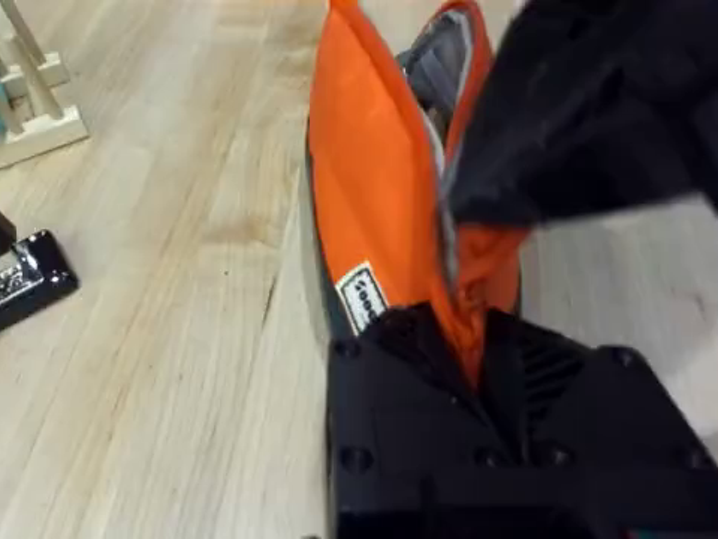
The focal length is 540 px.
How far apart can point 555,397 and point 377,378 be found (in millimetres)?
44

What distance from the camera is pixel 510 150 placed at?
13.3 cm

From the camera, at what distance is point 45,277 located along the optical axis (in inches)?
10.61

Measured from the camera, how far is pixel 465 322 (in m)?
0.173

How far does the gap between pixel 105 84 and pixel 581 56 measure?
349 millimetres

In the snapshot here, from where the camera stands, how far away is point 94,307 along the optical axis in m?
0.276

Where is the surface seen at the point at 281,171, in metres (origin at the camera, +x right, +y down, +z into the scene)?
(-0.047, -0.059, 0.329)

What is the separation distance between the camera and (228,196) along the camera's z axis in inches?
12.50

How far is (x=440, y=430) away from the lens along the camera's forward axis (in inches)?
5.18

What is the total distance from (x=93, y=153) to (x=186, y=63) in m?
0.101

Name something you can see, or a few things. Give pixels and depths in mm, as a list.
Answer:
- bag (389, 225): 195 mm

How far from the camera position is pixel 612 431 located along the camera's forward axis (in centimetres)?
12.4

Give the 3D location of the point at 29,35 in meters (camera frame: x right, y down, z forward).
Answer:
(-0.222, -0.158, 0.352)

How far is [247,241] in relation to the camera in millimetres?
299

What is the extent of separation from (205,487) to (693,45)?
220 millimetres

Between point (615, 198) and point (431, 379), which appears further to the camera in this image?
point (431, 379)

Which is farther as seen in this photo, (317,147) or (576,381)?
(317,147)

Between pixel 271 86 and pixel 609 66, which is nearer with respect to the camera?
pixel 609 66
